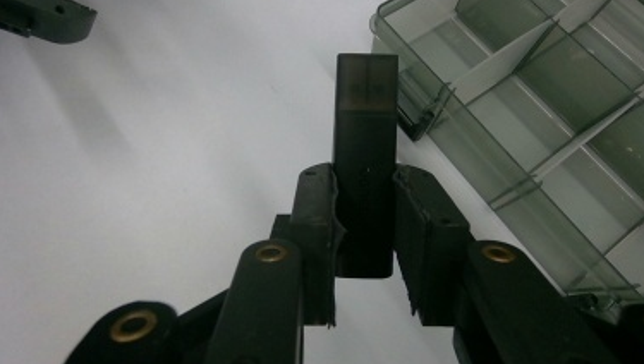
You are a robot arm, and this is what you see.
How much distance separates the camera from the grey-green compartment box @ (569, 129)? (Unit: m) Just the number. 0.186
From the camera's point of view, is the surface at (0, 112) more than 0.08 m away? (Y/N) Y
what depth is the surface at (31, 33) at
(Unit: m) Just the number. 0.143
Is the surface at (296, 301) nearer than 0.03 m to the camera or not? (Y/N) N
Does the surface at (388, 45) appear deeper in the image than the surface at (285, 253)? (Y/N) Y
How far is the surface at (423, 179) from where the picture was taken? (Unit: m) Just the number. 0.086
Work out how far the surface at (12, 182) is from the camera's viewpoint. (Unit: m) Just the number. 0.178
